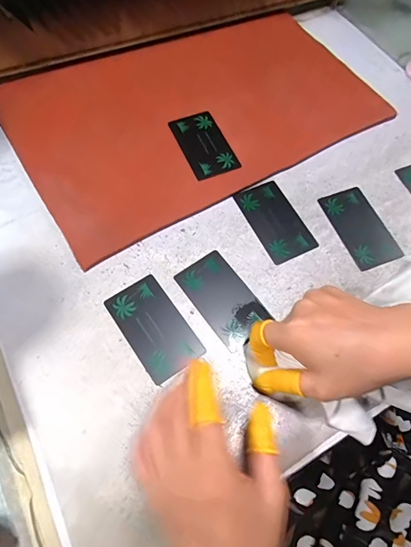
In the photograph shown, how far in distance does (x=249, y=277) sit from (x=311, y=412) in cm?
12.3

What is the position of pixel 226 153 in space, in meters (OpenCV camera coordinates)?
(0.022, -0.125, 0.379)

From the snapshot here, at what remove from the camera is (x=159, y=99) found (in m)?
0.408

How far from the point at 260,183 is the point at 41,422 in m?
0.290

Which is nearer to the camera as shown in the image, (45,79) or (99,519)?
(99,519)

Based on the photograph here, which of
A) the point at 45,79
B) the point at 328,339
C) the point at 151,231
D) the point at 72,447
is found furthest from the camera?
the point at 45,79

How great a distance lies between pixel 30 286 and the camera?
0.321 metres

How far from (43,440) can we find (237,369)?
0.155m

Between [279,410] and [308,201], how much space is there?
203mm

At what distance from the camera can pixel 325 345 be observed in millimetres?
237

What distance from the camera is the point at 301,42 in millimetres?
468

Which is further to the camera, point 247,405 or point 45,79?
point 45,79

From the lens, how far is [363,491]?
1.098 feet

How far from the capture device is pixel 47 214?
0.351 metres

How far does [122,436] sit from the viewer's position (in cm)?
27.1

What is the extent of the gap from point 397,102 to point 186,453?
17.39 inches

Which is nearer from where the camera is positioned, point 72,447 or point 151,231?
point 72,447

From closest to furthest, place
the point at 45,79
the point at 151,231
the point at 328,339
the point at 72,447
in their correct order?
the point at 328,339
the point at 72,447
the point at 151,231
the point at 45,79

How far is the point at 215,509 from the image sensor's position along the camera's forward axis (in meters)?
0.198

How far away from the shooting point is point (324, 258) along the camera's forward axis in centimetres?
34.2

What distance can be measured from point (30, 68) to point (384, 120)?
40.7 cm

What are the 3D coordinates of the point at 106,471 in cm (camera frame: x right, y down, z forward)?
(-7.0, 14.1, 26.0)

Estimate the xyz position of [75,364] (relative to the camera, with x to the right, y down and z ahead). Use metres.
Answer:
(-0.105, 0.073, 0.292)
